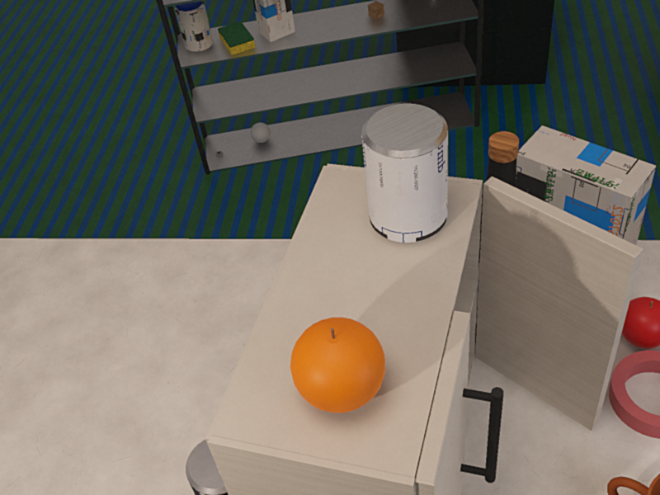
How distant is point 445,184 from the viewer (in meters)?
0.706

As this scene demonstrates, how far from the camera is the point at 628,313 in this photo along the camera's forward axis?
37.59 inches

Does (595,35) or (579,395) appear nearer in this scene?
(579,395)

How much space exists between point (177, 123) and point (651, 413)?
1.894 meters

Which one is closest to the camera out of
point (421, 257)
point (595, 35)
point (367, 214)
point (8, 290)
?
point (421, 257)

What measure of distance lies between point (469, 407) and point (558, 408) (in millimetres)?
103

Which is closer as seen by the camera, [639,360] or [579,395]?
[579,395]

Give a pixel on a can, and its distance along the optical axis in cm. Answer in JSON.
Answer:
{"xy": [406, 172], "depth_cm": 66.9}

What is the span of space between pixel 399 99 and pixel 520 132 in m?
0.397

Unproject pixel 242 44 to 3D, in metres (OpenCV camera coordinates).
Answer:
(-0.227, -0.527, 2.048)

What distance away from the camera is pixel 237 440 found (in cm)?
60.8

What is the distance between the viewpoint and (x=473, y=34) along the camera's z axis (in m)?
2.328

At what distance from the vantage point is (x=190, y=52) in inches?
82.20

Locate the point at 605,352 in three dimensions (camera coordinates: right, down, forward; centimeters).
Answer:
(28.0, 10.7, 80.2)

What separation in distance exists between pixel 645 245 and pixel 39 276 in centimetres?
87.2

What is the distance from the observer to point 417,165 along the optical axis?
0.664 m

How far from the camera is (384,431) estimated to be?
0.601 meters

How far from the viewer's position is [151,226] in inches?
85.17
